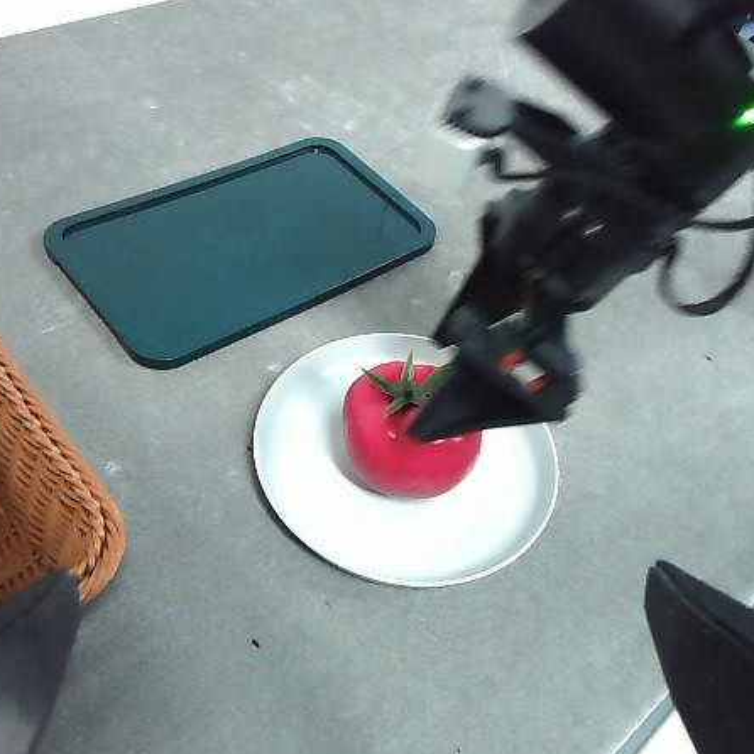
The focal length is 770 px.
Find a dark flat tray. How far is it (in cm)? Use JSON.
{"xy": [235, 242], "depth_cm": 58.4}
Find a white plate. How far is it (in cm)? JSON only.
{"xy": [320, 487], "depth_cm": 45.9}
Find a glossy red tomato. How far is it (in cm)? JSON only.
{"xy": [403, 438], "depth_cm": 43.4}
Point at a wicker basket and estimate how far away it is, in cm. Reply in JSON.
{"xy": [16, 487], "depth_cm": 40.3}
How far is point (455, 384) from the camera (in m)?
0.39
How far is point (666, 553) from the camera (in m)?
0.46
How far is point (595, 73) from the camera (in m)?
0.30
